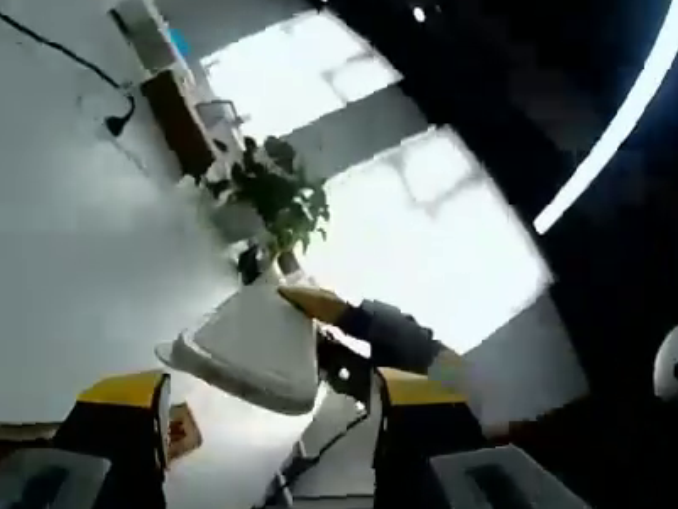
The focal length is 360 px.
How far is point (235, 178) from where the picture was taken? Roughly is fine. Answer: 1.0 m
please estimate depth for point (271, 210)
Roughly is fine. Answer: 1.1 m
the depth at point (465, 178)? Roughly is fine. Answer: 3.1 m
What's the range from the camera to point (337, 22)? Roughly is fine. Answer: 3.9 m
